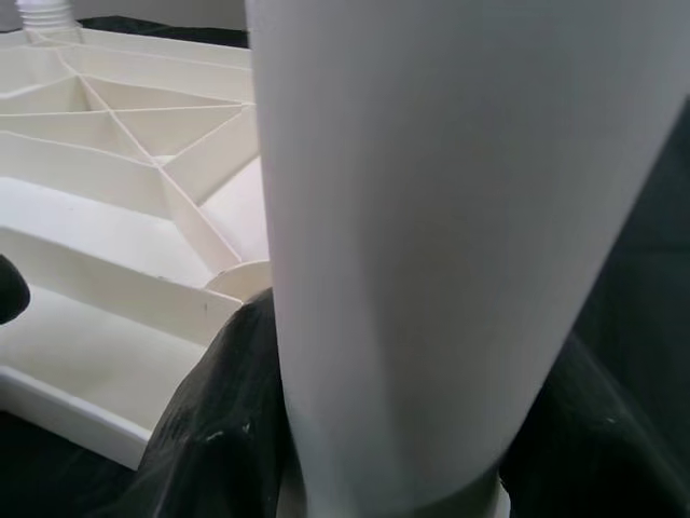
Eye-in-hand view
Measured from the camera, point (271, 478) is 5.8 cm away.
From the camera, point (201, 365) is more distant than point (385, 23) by 2.1 cm.
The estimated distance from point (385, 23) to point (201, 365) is 5.1 cm.
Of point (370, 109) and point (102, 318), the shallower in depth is point (370, 109).
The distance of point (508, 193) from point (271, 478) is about 4.8 cm.
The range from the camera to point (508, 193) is 5.0 cm.
